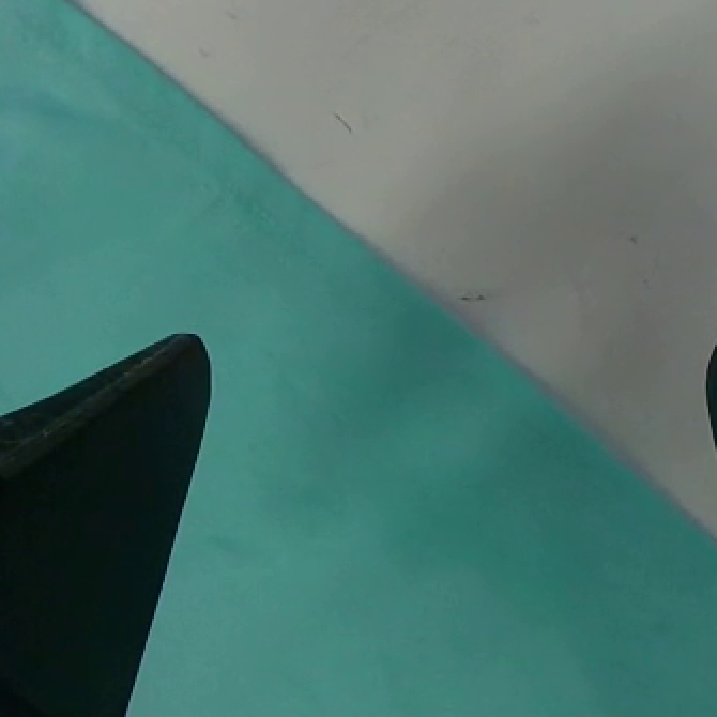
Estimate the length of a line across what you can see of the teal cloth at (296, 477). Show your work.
Real size ≈ 12.7 cm
Endpoints: (143, 661), (438, 307)
Size in the image = √((438 − 143)² + (661 − 307)²) = 461 px
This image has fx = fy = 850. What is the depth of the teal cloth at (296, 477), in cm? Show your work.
Depth = focal length × real size ÷ size in the image = 850 × 12.7 ÷ 461 = 23.4 cm
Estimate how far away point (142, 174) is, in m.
0.240
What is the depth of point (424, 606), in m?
0.229
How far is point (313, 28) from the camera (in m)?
0.242
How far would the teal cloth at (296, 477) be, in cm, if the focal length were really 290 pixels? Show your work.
Depth = focal length × real size ÷ size in the image = 290 × 12.7 ÷ 461 = 8.0 cm
